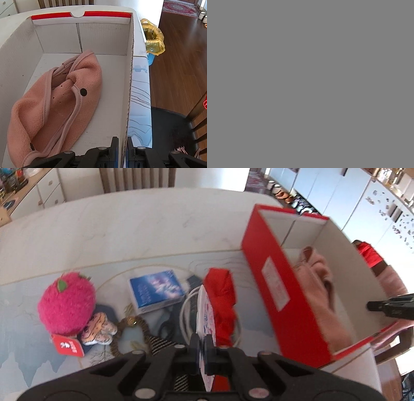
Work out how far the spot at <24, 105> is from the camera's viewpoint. It's 20.5cm away.
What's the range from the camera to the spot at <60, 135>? Approximately 21.3cm.
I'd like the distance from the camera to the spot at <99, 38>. 29.1cm from the camera.
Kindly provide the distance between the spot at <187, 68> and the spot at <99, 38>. Around 123.3cm.
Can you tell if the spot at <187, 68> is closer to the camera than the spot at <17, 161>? No
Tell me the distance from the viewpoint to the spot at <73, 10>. 49.0cm, roughly.
